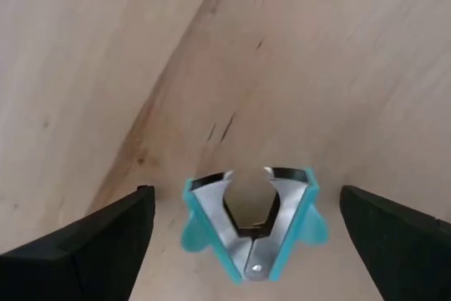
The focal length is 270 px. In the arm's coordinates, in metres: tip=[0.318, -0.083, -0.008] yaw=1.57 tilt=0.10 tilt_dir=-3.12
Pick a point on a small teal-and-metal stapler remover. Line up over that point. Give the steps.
Small teal-and-metal stapler remover: at (253, 249)
Going straight down, the gripper lands at: (250, 194)
Gap right in the image ≈ 0.000 m
Gap up in the image ≈ -0.016 m
Image right, in the arm's axes = (cos(yaw), sin(yaw)) = (cos(1.57), sin(1.57)) = (0.001, 1.000)
Image up, in the arm's axes = (-sin(yaw), cos(yaw)) = (-1.000, 0.001)
Move = gap right × image right + gap up × image up = 0.000 × (0.001, 1.000) + (-0.016) × (-1.000, 0.001) = (0.016, 0.000) m
Target = tip + move = (0.318, -0.083) + (0.016, 0.000) = (0.334, -0.083) m
Length of the move = √(0.016² + 0.000²) = 0.016 m
Lined up before the move (within 0.02 m)? 0.016 < 0.02, so yes
